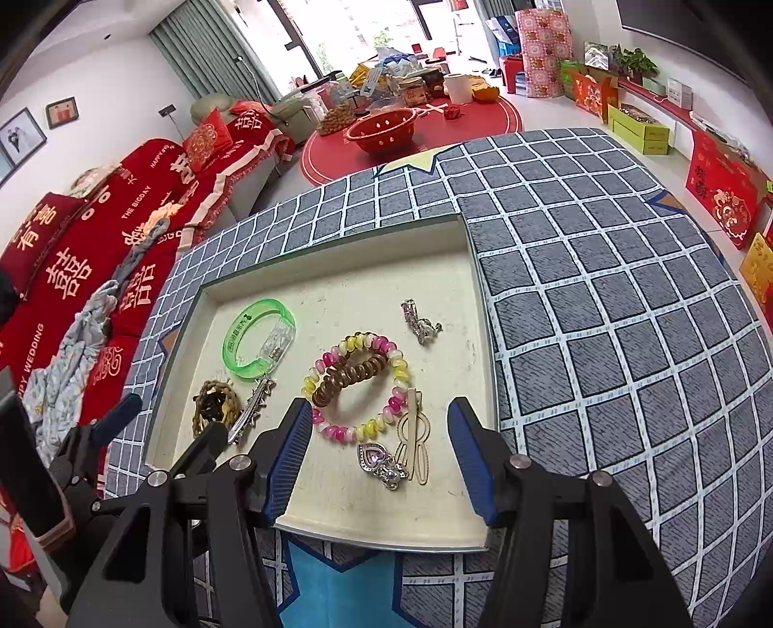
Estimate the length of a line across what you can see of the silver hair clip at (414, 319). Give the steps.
Real size ~ 3.0 cm
Edge pixels: (401, 307), (434, 338)
Apparent size = sqrt((434 - 401)**2 + (338 - 307)**2) = 45 px
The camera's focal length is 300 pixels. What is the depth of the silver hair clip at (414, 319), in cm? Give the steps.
Depth = focal length * real size / apparent size = 300 * 3.0 / 45 = 20.0 cm
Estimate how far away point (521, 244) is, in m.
0.21
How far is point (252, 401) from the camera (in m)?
0.21
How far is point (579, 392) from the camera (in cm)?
13.9
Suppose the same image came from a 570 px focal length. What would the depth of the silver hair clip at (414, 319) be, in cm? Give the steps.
Depth = focal length * real size / apparent size = 570 * 3.0 / 45 = 38.0 cm
